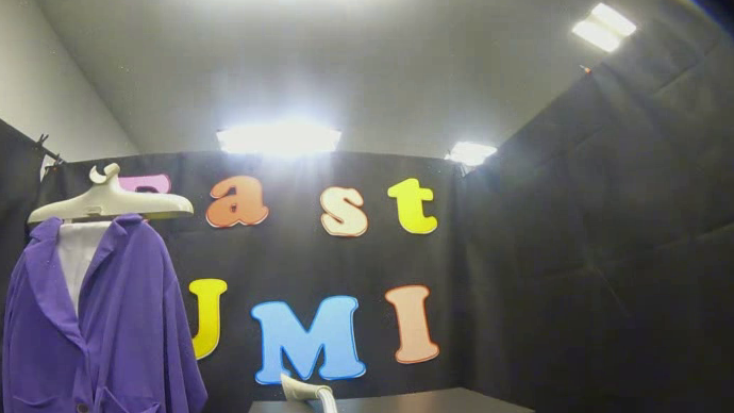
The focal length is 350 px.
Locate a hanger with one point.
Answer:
(111, 199)

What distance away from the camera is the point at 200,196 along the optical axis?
3.963 feet

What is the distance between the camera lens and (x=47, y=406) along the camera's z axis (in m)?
0.288

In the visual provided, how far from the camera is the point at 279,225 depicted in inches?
47.12

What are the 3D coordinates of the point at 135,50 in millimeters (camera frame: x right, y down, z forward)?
(-1634, -1539, 2019)

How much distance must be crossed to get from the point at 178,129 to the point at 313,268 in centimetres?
279.3

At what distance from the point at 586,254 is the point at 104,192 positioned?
1.108 meters

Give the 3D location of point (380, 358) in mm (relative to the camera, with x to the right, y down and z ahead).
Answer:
(54, 528, 980)

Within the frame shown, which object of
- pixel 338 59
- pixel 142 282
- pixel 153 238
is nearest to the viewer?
pixel 142 282

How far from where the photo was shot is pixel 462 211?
4.194 ft

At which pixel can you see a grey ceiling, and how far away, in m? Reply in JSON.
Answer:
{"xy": [423, 67], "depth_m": 2.617}

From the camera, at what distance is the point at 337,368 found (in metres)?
0.941

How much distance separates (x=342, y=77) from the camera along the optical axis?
8.854 ft

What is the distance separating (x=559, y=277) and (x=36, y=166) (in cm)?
198.5

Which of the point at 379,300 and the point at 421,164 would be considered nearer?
the point at 379,300

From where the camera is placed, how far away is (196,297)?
99.0 centimetres

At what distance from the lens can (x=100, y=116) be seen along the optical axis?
2.329m

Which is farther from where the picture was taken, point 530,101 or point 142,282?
point 530,101

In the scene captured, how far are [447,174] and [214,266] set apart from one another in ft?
3.192
